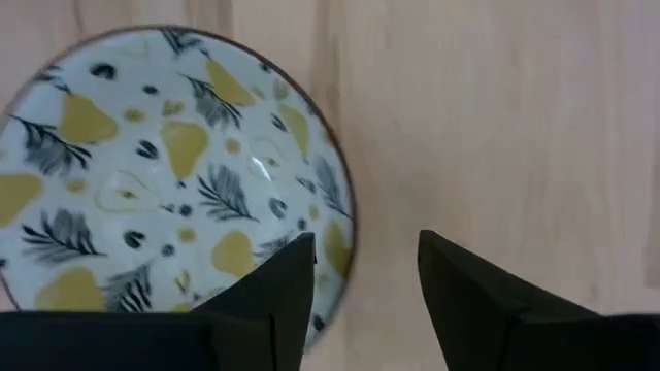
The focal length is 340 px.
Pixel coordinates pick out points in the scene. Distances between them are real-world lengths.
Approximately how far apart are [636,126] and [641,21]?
0.046 m

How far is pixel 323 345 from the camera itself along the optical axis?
0.557 ft

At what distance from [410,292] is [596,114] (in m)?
0.119

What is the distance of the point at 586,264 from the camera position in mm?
155

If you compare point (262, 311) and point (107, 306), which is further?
point (107, 306)

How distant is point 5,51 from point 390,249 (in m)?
0.224

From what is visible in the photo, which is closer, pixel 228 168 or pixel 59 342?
pixel 59 342

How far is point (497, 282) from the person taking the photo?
0.069 metres

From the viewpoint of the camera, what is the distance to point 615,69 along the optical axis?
0.148 m

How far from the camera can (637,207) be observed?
0.496 feet

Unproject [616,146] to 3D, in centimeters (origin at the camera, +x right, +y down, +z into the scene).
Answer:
(12.9, -1.9, 15.0)

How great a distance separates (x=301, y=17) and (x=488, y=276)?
142 millimetres

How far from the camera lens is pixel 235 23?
161 mm

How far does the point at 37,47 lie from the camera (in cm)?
17.1

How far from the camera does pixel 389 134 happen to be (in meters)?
0.159

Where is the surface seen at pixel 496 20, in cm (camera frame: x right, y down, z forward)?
(7.4, -7.7, 15.1)

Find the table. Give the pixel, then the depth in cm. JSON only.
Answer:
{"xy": [361, 278], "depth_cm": 16.5}
